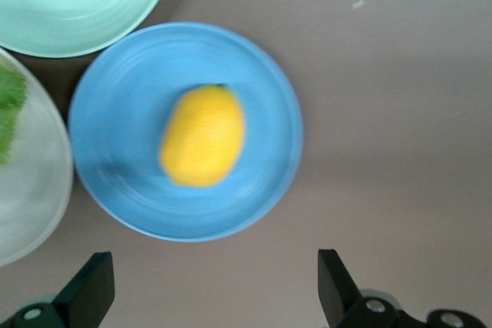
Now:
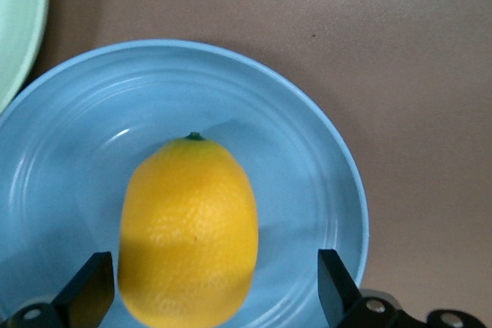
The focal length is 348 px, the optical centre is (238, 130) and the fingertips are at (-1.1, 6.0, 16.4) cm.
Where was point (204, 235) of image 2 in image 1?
[215, 137]
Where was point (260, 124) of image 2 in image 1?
[255, 90]
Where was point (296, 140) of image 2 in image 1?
[272, 105]
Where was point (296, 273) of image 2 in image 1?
[249, 182]
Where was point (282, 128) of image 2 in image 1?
[267, 97]
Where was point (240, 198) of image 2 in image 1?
[236, 125]
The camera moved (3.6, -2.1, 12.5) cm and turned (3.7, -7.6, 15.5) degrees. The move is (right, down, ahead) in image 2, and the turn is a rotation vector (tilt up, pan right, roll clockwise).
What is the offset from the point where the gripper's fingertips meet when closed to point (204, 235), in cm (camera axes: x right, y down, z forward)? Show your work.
Same point in image 1: (215, 137)
Lens distortion: small
Without the rotation = (215, 137) rotated by (-3.7, 7.6, -15.5) degrees = (266, 159)
Parallax in y = 159 − 235 = -76 px
Pixels from centre = 159 − 130 = 29 px
Depth = (focal length × move down − pixels from centre × move ahead) ÷ parallax = (348 × (-2.1) − 29 × 12.5) ÷ (-76) = (-730.8 − 362.5) ÷ (-76) = -1093.3 ÷ (-76) = 14.4 cm
Right of the camera = (x − centre x) × depth ÷ focal length = (204 − 238) × 14.4 ÷ 348 = -1.4 cm
Down from the camera = (y − centre y) × depth ÷ focal length = (235 − 130) × 14.4 ÷ 348 = 4.3 cm
Offset = (right, down, depth) − fingertips = (-1.4, 4.3, 14.4) − (-1.1, 6.0, 16.4) = (-0.3, -1.7, -2.0) cm
Between the fingers? no
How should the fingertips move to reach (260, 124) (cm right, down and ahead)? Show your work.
Same point in image 1: (255, 90)
Lens distortion: small
Without the rotation = (255, 90) rotated by (-3.7, 7.6, -15.5) degrees = (293, 103)
Parallax in x = 293 − 260 = 33 px
Pixels from centre = 293 − 238 = 55 px
Depth = (focal length × move right − pixels from centre × move ahead) ÷ parallax = (348 × 3.6 − 55 × 12.5) ÷ 33 = (1252.8 − 687.5) ÷ 33 = 565.3 ÷ 33 = 17.1 cm
Right of the camera = (x − centre x) × depth ÷ focal length = (260 − 238) × 17.1 ÷ 348 = 1.1 cm
Down from the camera = (y − centre y) × depth ÷ focal length = (124 − 130) × 17.1 ÷ 348 = -0.3 cm
Offset = (right, down, depth) − fingertips = (1.1, -0.3, 17.1) − (-1.1, 6.0, 16.4) = (2.2, -6.3, 0.7) cm
Between the fingers? no
